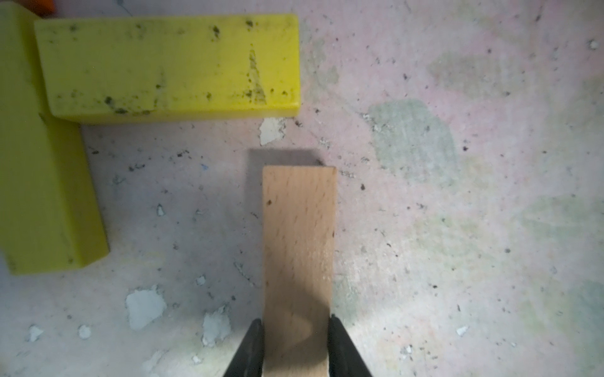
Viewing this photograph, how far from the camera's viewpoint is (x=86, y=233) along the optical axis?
86mm

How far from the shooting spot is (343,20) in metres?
0.084

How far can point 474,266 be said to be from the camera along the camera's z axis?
10.4 centimetres

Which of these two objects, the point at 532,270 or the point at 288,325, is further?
the point at 532,270

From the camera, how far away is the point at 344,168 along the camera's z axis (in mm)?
93

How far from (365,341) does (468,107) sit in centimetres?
11.3

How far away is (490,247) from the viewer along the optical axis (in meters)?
0.103

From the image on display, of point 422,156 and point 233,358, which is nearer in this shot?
point 233,358

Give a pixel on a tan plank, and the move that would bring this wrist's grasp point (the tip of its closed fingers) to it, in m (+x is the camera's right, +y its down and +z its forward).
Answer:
(299,234), offset (0.001, -0.038, -0.015)

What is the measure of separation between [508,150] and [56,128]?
0.613 feet

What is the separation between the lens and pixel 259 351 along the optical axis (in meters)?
0.077

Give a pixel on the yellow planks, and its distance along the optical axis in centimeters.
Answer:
[170,65], 7.5 centimeters

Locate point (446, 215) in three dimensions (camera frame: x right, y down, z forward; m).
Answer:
(0.070, 0.007, 0.099)

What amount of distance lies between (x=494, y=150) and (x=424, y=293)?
0.070m

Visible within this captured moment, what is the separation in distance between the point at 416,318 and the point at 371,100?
10.1 centimetres

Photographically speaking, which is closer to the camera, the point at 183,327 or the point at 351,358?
the point at 351,358

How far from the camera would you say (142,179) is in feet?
0.294

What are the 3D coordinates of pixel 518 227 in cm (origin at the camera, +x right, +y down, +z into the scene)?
(10.7, 1.2, 10.2)

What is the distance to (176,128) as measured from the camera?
8.7cm
